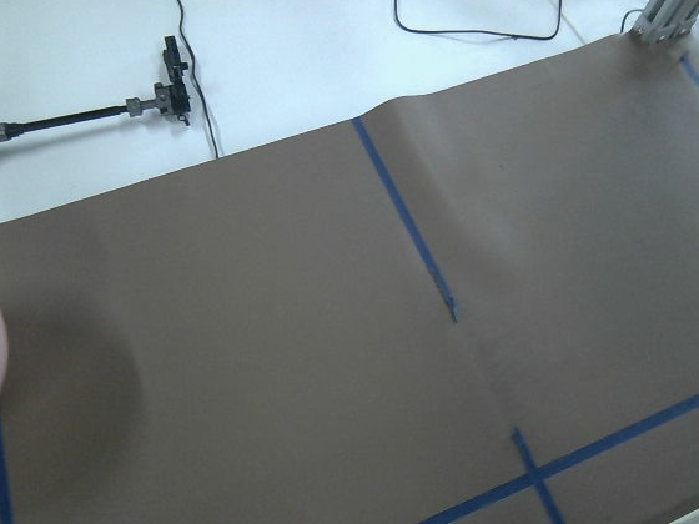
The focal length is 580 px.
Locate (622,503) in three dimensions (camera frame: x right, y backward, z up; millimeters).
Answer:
(219, -465, -194)

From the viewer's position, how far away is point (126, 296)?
540 mm

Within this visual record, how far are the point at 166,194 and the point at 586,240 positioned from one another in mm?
420

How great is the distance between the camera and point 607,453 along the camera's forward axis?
0.482 metres

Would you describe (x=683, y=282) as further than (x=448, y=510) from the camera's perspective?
Yes

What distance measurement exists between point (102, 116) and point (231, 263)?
23.1cm

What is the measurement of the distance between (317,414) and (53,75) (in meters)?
0.494

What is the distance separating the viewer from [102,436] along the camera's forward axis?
0.483 m

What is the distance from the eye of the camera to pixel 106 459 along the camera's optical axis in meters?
0.475

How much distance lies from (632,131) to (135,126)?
0.535 metres

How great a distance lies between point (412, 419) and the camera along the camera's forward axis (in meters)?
0.493

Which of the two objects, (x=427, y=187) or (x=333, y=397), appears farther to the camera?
(x=427, y=187)

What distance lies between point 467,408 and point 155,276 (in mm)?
312

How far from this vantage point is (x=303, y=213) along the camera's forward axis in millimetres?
581

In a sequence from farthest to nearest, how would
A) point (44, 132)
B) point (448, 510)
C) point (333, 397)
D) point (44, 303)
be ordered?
point (44, 132) → point (44, 303) → point (333, 397) → point (448, 510)

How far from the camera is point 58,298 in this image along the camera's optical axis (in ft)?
1.766

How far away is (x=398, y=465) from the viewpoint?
0.477 metres

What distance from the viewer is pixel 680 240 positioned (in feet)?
1.878

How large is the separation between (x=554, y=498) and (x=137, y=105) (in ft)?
1.811

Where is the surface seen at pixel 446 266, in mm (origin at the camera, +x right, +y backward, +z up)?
(92, -557, -4)

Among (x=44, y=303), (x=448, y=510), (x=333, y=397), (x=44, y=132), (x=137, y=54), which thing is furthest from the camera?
(x=137, y=54)

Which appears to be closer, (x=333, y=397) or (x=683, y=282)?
(x=333, y=397)

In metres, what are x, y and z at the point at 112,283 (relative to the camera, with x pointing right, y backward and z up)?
(-0.224, -0.546, -0.021)
